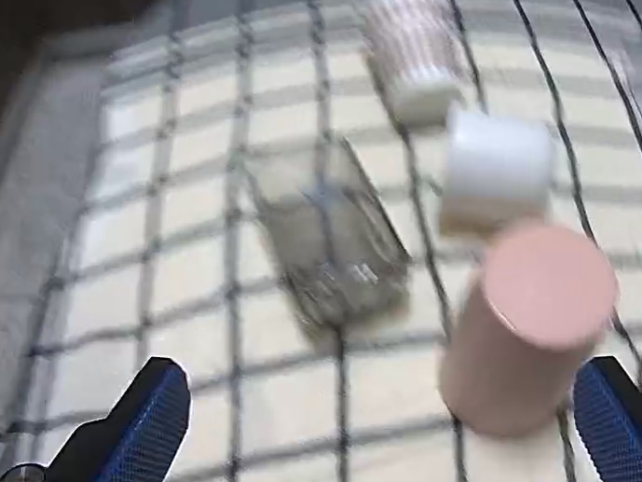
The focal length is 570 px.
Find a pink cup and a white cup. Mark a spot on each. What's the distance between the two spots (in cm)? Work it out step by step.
Pink cup: pixel (539, 305), depth ≈ 21.0 cm
White cup: pixel (498, 162), depth ≈ 31.2 cm
Difference in the image plane ≈ 6.3 cm
Depth difference = 31.2 - 21.0 = 10.2 cm
Straight-line distance = sqrt(difference in the image plane^2 + depth difference^2) = sqrt(6.3^2 + 10.2^2) = 12.0 cm
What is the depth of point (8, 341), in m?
0.804
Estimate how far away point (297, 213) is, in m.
0.295
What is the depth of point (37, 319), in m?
0.304
